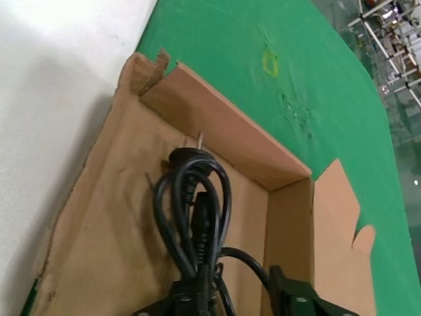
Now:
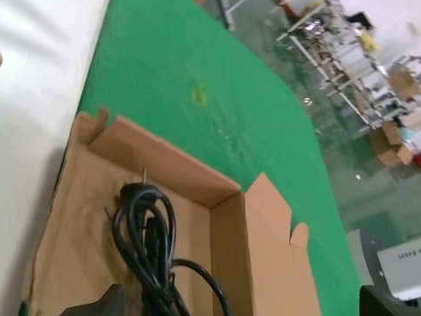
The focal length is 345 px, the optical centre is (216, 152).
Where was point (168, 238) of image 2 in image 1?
[220, 220]
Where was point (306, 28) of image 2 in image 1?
[382, 15]
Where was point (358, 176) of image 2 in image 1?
[415, 182]
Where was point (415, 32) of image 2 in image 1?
out of view
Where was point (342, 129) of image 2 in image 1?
[405, 129]
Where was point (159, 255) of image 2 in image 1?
[206, 240]
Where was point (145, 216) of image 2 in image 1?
[195, 190]
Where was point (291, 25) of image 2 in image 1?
[366, 10]
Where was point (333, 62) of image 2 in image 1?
[408, 56]
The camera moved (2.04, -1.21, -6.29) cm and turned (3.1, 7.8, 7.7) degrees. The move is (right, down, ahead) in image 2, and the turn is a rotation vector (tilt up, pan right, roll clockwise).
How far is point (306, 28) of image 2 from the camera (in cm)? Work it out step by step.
In image 1: (382, 15)
Lens distortion: small
Corrected for the turn = (382, 15) rotated by (-3.1, -7.8, -7.7) degrees = (308, 26)
Disparity in x = 308 - 306 = 2 px, too small to triangulate
Depth ≈ 460.0 cm
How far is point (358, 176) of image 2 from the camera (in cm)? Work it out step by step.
In image 1: (415, 182)
Lens distortion: small
Corrected for the turn = (415, 182) rotated by (-3.1, -7.8, -7.7) degrees = (361, 176)
Disparity in x = 361 - 358 = 3 px, too small to triangulate
Depth ≈ 383.9 cm
